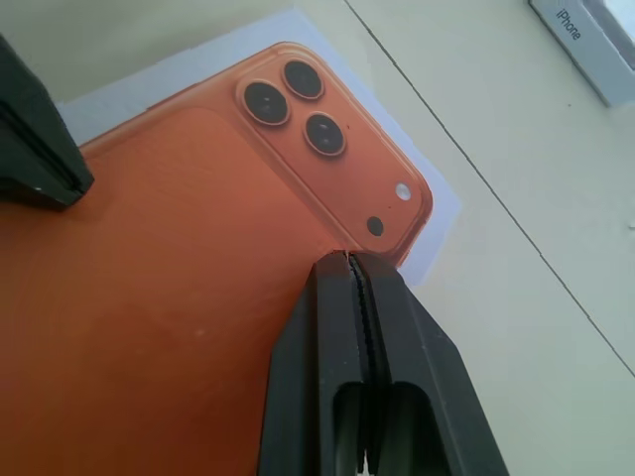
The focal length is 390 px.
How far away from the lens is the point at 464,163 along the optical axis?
20.4 cm

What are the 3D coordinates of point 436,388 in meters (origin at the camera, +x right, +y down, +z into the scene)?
(0.018, 0.022, 0.057)

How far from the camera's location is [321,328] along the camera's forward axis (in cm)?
6.5

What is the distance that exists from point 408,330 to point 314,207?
2.11 inches

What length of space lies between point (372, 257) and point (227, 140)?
5.0 cm

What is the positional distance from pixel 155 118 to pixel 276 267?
4.8 centimetres

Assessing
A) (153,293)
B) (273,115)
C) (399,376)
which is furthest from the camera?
(273,115)

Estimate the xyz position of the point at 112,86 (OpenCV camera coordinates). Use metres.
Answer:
(-0.060, -0.045, 0.117)

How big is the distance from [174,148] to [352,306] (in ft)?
0.194

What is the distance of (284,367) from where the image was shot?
0.062m

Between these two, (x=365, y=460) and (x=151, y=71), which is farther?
(x=151, y=71)

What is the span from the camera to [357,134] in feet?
0.430

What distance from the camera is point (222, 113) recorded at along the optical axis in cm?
10.6

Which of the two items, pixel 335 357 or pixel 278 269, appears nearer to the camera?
pixel 335 357

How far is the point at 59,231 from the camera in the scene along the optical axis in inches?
3.25

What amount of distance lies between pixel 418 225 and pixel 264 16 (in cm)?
10.4

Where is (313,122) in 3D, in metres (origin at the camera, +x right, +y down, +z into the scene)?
(0.000, -0.036, 0.121)

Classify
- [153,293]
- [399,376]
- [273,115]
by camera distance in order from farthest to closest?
[273,115] → [153,293] → [399,376]

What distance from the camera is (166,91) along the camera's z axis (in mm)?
125

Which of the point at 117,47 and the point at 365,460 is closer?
the point at 365,460

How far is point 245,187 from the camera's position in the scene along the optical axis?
0.101 meters

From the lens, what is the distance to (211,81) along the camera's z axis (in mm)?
114
